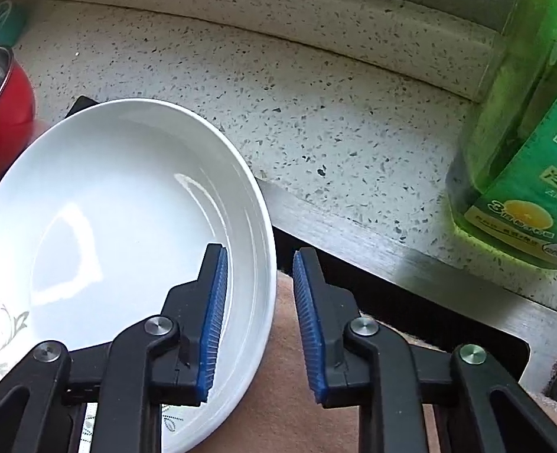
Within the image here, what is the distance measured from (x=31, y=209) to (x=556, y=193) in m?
0.24

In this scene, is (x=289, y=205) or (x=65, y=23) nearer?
(x=289, y=205)

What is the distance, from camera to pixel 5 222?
16.9cm

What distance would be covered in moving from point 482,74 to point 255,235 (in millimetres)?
140

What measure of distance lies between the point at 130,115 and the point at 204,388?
0.467 feet

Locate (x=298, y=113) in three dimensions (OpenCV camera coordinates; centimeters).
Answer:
(1.2, -6.5, 20.5)

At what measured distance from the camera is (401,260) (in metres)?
0.17

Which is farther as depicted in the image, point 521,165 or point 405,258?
point 405,258

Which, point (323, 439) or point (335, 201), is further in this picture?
point (335, 201)

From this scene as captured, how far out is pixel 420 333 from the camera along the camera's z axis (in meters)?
0.16

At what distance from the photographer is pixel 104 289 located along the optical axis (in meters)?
0.17

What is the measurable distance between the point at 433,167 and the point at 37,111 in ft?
1.04

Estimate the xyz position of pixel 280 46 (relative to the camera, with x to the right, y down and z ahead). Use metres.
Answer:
(0.003, -0.117, 0.219)

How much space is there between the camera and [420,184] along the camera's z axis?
18.0 centimetres

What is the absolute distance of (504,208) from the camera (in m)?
0.12

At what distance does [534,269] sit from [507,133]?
0.11 meters

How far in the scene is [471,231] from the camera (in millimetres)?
156

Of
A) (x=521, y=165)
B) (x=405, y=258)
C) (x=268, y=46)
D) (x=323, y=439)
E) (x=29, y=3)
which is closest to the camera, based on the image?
(x=521, y=165)

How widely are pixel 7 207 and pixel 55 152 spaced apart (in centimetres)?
4.6

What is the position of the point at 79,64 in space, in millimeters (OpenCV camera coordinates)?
(-178, -139, 266)

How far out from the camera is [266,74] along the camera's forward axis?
217 mm

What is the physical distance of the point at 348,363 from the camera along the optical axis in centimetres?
7.7

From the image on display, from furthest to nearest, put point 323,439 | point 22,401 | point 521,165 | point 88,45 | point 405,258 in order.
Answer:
point 88,45, point 405,258, point 323,439, point 521,165, point 22,401
